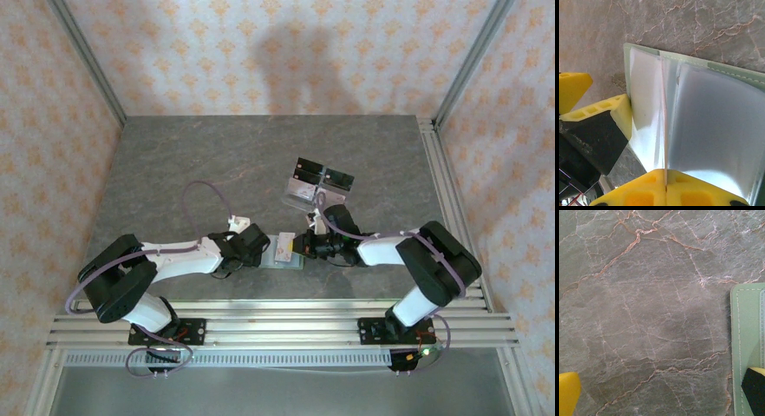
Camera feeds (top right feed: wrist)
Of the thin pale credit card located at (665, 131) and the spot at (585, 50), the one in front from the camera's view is the thin pale credit card located at (665, 131).
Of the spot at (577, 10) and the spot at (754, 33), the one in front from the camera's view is the spot at (754, 33).
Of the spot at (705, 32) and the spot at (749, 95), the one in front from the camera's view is the spot at (749, 95).
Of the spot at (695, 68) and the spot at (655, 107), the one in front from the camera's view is the spot at (695, 68).
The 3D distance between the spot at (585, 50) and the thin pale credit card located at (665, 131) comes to 25.0 cm.
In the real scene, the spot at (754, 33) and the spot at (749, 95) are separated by 2.6 cm, point to point.
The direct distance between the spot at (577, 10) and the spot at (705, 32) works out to 31.8 cm.
